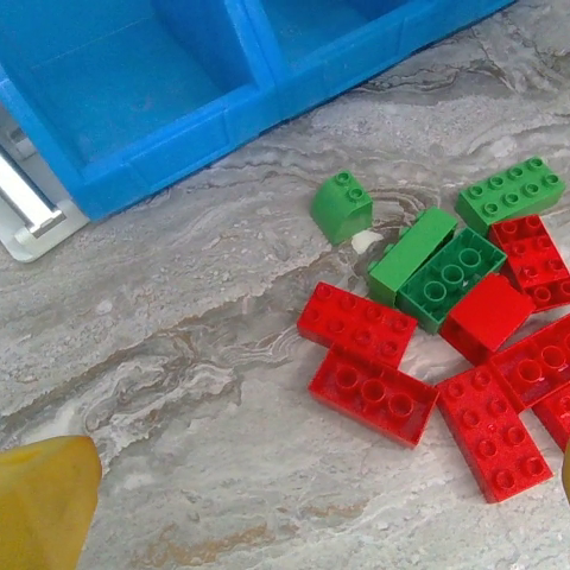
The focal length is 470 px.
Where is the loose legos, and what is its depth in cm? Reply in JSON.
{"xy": [372, 398], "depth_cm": 25.4}
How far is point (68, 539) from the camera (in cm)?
8.4
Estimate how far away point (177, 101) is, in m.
0.393
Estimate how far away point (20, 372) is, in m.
0.292
